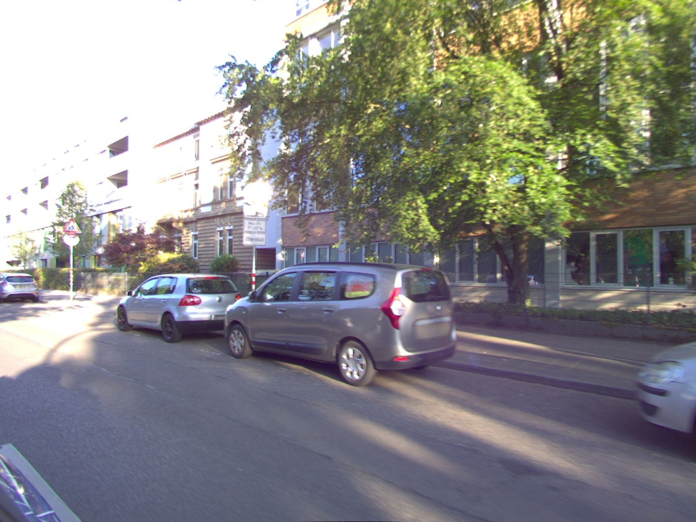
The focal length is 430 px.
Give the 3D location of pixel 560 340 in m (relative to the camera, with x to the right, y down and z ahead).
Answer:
(4.55, 1.65, 9.22)

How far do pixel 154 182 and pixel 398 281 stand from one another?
3630 centimetres

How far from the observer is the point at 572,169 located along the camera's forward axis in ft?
31.3

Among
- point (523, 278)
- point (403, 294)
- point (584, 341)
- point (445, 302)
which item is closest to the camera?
point (403, 294)

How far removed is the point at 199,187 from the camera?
31375 mm

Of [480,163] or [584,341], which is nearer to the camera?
[480,163]

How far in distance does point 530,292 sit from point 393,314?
8.04 meters

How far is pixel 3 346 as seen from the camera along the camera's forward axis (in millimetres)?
8645

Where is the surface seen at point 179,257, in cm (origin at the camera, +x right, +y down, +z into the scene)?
(-963, -20, 2496)

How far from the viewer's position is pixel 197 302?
934 centimetres

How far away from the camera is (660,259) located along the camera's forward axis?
476 inches

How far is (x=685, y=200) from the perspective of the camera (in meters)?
11.6

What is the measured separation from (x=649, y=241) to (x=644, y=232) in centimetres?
113

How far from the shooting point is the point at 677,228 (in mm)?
11837

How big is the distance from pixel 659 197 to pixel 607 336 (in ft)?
17.7

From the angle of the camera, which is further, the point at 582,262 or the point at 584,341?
the point at 582,262

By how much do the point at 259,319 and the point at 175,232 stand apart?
1191 inches

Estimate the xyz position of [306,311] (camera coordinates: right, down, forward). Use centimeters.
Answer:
(-62, 73, 645)

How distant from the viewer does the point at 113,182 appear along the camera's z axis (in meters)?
40.8

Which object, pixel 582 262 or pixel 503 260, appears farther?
pixel 582 262

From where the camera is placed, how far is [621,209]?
12592mm

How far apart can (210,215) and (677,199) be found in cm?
2577

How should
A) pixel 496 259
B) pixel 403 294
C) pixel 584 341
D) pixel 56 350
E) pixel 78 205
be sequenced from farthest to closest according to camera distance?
pixel 78 205
pixel 496 259
pixel 584 341
pixel 56 350
pixel 403 294
